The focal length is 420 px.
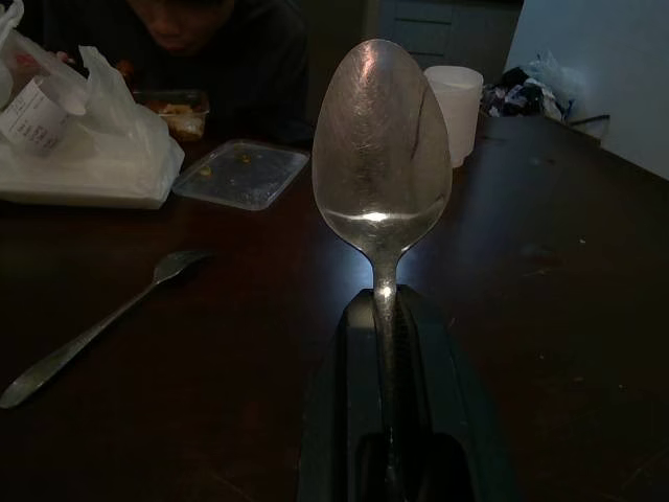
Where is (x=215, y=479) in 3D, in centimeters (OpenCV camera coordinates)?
(-5.8, 11.2, 20.2)

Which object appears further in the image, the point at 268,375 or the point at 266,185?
the point at 266,185

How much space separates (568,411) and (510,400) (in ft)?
0.106

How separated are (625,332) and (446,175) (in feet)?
0.853

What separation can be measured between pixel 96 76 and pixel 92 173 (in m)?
0.107

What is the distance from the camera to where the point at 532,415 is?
24.1 cm

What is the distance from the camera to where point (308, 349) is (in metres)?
0.276

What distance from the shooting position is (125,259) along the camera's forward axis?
0.342 meters

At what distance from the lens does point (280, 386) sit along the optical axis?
251 mm

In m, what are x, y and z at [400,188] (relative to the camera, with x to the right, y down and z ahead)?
(0.018, -0.017, 0.121)

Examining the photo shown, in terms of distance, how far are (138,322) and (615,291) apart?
365 millimetres

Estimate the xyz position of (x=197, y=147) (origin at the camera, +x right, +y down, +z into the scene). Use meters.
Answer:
(-0.181, -0.128, 0.545)

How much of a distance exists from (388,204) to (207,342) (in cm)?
19.8

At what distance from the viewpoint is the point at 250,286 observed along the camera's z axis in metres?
0.325

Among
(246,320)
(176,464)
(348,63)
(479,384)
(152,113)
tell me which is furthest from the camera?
(152,113)

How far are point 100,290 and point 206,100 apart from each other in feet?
1.240

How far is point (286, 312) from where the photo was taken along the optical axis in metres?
0.303

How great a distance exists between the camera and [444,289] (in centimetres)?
33.3

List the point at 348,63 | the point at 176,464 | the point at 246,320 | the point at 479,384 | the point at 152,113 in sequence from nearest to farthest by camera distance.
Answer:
the point at 479,384, the point at 348,63, the point at 176,464, the point at 246,320, the point at 152,113

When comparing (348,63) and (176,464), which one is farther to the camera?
(176,464)

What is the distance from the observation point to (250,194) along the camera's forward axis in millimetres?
448

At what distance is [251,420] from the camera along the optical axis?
0.231 metres

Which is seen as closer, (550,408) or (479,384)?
(479,384)
